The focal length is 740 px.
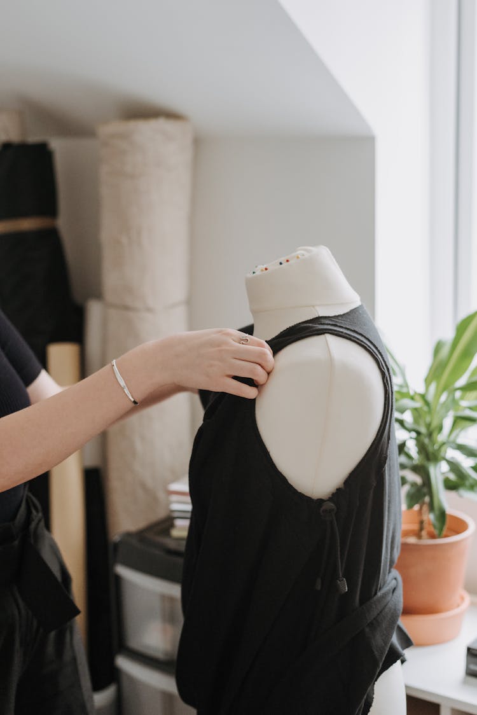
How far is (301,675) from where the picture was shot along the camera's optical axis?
1041mm

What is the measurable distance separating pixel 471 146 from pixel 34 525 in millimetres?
1567

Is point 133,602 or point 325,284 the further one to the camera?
point 133,602

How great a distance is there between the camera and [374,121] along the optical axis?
183 cm

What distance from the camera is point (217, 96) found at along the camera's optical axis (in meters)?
1.94

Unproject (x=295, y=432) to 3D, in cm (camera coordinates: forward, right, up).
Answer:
(100, 8, -10)

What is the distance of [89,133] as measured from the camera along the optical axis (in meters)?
2.46

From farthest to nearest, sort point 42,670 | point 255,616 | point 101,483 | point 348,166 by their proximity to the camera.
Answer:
point 101,483 → point 348,166 → point 42,670 → point 255,616

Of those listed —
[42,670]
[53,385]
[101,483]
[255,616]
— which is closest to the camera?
[255,616]

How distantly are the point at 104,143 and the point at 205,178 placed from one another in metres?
0.32

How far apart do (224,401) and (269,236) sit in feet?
3.68

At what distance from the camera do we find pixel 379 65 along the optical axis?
6.12 feet

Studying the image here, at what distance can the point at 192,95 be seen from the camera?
1.98 meters

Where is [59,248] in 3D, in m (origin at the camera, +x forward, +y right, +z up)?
(2.35, -0.57, 0.35)

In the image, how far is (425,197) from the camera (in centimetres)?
215

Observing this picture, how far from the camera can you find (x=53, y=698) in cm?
133

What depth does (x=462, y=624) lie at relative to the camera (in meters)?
1.77

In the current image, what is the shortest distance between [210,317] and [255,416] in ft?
4.19

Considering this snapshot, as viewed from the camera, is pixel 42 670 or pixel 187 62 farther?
pixel 187 62

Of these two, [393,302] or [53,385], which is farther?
[393,302]

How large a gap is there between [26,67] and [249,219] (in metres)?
0.76

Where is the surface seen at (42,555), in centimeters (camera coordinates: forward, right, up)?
(134, -35, -36)

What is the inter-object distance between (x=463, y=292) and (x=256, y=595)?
139cm
